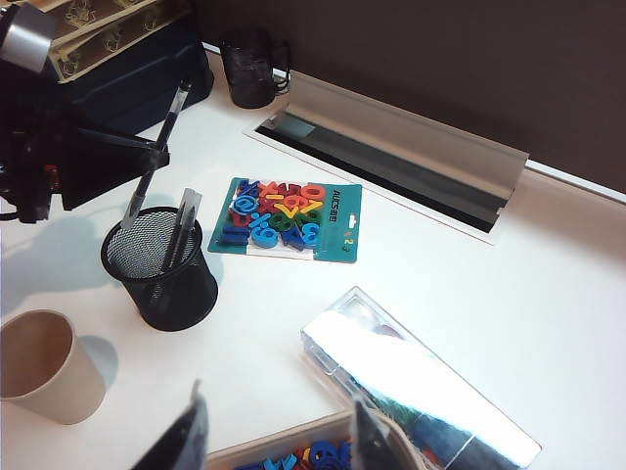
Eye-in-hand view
[INFO] the dark mug width across: 10 centimeters.
[INFO] distance from the pen container at <174, 296> to the dark mug at <248, 49>: 40 centimeters.
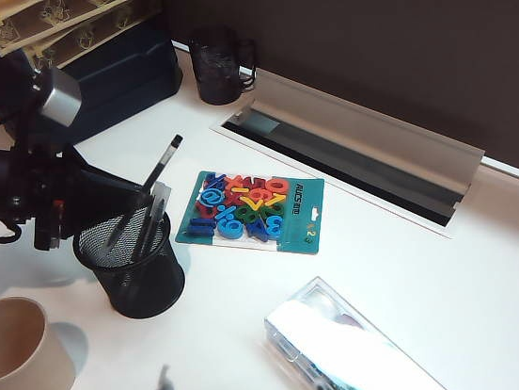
[INFO] distance from the dark mug at <218, 54> to the pen container at <139, 272>: 40 centimeters.
